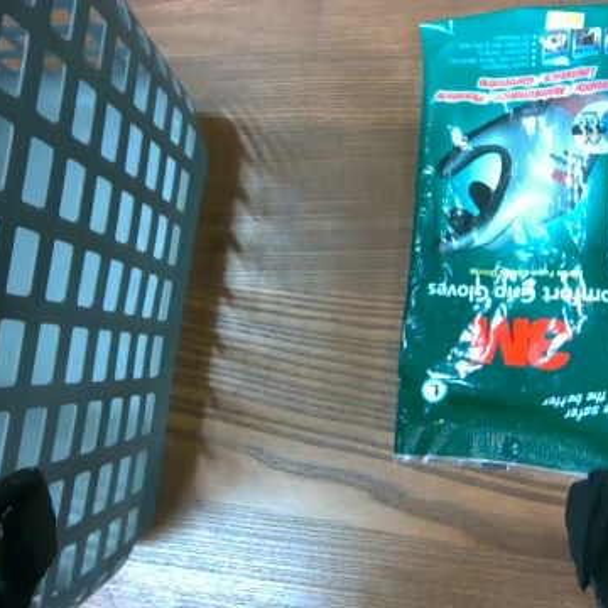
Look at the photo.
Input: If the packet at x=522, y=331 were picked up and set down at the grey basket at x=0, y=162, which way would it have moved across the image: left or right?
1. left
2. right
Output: 1
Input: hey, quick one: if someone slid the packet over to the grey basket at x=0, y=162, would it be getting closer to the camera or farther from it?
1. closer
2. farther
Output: 1
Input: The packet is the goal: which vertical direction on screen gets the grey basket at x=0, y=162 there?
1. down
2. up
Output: 1
